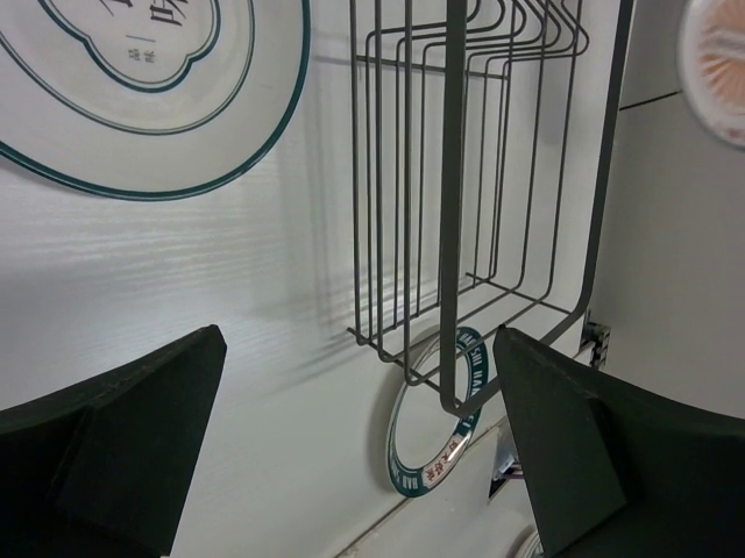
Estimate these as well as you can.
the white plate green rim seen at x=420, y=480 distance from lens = 46.6 cm
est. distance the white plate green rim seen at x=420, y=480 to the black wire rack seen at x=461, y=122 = 37.7 cm
